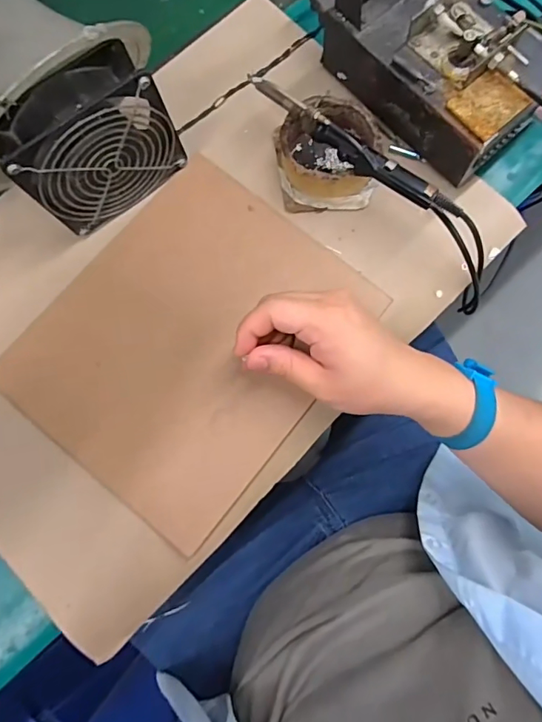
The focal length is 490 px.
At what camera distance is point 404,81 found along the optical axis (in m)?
0.36

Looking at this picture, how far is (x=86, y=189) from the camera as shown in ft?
1.24

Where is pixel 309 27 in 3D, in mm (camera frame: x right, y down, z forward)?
(37, -331, 449)

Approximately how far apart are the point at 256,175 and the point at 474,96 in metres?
0.19

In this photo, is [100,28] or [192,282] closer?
[100,28]

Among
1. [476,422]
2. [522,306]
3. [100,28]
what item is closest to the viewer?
[100,28]

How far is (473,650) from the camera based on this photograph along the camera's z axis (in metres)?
0.29

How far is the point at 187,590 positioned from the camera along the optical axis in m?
0.55

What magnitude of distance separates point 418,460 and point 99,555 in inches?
12.75

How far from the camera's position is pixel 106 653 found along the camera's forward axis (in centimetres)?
40.0

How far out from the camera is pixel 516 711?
0.794 ft

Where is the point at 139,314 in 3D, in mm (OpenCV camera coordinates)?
(-107, -40, 409)

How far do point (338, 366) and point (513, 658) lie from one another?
0.19m

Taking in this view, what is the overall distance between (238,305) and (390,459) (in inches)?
10.35

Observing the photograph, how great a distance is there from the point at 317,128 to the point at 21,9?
0.22m

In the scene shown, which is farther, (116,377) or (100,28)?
(116,377)

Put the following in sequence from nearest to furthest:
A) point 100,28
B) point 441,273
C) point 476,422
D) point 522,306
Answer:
point 100,28, point 476,422, point 441,273, point 522,306

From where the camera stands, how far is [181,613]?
556mm

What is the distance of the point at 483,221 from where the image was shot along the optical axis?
0.42 m

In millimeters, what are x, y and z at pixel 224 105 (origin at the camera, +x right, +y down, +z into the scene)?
(-44, -241, 440)

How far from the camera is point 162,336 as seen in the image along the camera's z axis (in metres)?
0.41

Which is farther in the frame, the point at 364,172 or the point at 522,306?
the point at 522,306

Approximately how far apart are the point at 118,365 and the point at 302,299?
162 mm
